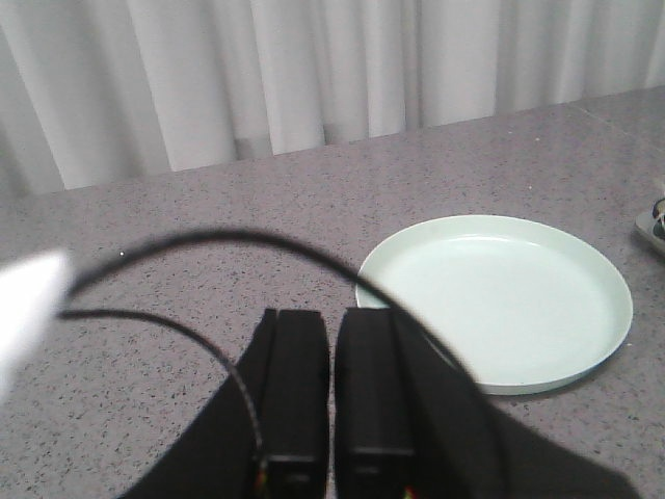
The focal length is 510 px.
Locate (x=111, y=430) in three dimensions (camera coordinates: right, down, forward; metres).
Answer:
(-0.137, 0.126, 0.318)

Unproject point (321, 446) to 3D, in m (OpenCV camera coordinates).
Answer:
(-0.002, 0.031, 0.073)

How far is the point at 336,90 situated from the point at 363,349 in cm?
61.3

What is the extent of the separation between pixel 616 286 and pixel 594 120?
361 mm

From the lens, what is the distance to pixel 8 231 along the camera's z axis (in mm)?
559

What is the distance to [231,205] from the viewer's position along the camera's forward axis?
1.811 feet

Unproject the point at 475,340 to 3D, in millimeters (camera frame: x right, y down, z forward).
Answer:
(94, 76, 340)

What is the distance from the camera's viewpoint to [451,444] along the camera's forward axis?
0.068m

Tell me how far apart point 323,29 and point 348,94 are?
0.085 m

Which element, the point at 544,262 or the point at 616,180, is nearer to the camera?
the point at 544,262

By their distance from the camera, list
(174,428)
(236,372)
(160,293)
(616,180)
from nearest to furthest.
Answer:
1. (236,372)
2. (174,428)
3. (160,293)
4. (616,180)

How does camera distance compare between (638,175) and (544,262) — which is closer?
(544,262)

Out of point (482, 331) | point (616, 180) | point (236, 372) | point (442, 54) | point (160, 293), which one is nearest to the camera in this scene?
point (236, 372)

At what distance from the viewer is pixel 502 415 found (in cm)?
7.5

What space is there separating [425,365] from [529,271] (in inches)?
13.18

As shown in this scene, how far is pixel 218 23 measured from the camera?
59.8 centimetres

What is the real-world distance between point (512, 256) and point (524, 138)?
0.822 feet

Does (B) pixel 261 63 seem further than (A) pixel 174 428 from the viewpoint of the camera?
Yes

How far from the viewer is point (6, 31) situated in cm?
53.8

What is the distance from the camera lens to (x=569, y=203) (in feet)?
1.567

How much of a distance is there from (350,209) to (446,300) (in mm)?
170

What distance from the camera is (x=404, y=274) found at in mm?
407

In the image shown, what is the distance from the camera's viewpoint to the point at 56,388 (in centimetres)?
35.3
